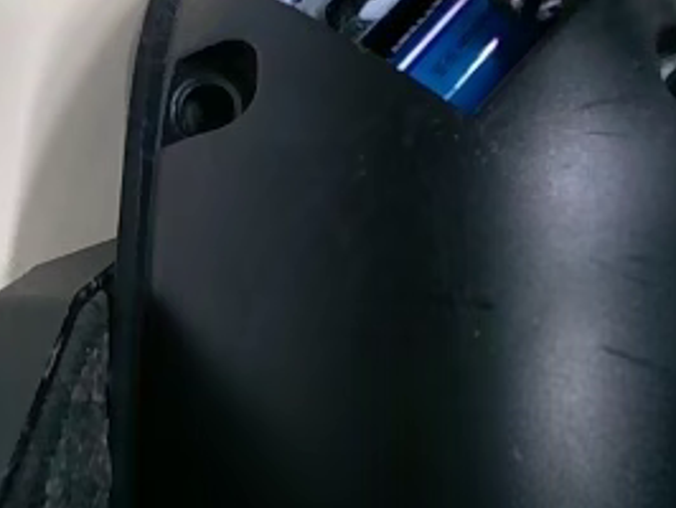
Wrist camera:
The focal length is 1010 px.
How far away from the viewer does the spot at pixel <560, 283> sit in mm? 78 millimetres
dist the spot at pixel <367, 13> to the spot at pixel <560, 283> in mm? 28 millimetres
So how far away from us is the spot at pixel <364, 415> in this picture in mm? 76 millimetres
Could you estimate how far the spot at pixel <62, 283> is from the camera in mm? 82 millimetres
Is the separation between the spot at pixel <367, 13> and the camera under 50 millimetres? no
